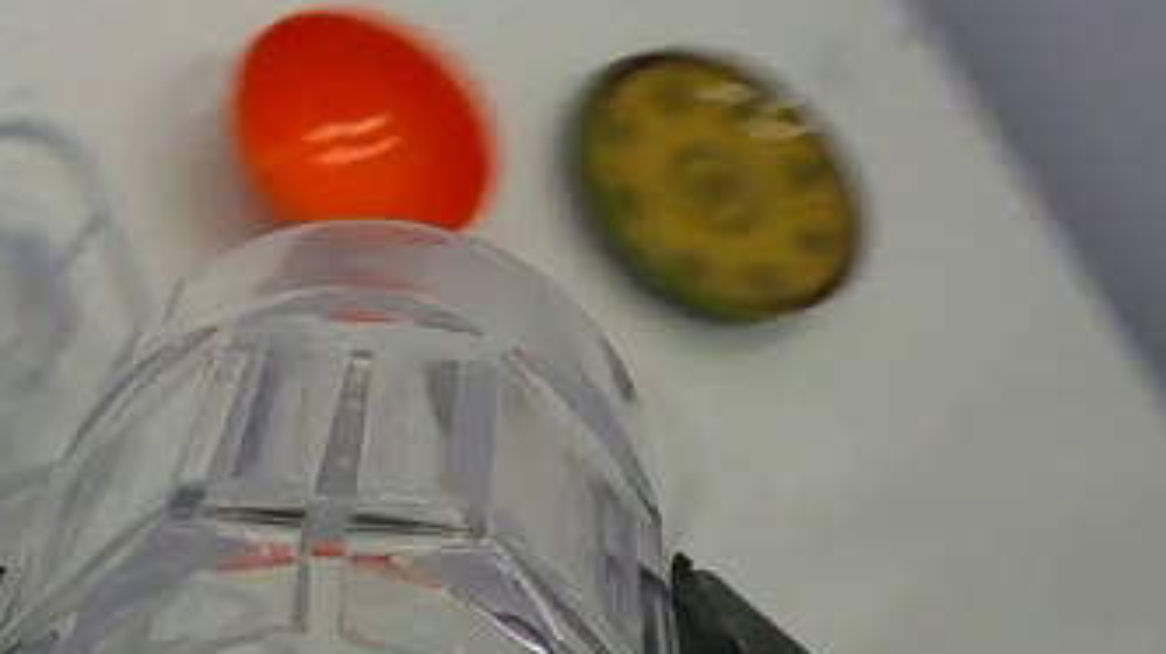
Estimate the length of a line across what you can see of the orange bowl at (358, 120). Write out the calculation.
Actual span ≈ 10.6 cm
Edge pixels: (232, 113), (484, 124)
Span in the image = sqrt((484 - 232)^2 + (124 - 113)^2) = 252 px
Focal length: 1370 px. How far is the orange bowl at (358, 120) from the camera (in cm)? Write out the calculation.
Depth = focal length * actual span / span in the image = 1370 * 10.6 / 252 = 57.6 cm
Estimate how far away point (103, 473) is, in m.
0.12
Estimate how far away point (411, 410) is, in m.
0.12
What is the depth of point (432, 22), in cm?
64.8
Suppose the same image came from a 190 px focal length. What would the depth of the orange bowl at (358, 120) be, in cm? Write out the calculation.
Depth = focal length * actual span / span in the image = 190 * 10.6 / 252 = 8.0 cm
